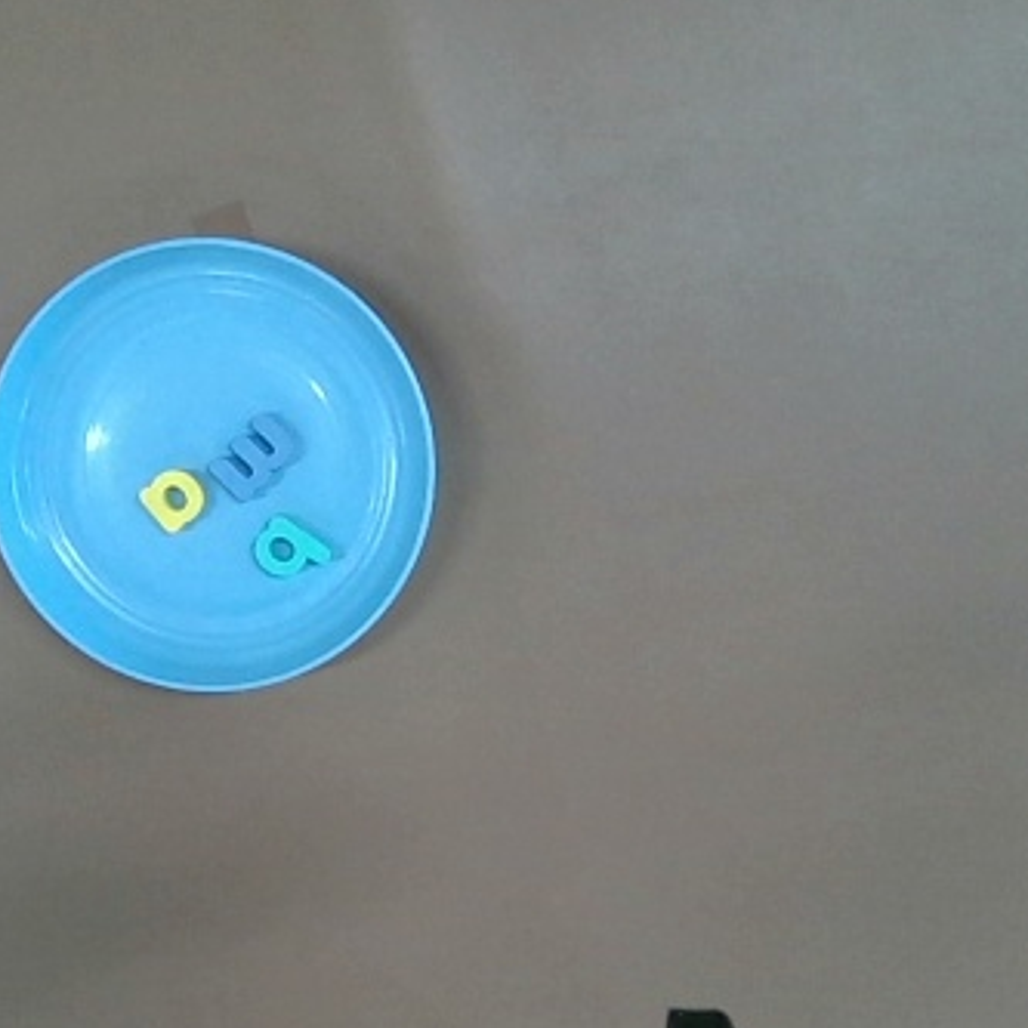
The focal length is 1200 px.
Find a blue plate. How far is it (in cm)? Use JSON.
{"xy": [208, 424], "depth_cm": 53.8}
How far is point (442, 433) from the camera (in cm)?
54.5
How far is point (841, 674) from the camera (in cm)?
56.1
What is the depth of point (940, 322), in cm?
53.7
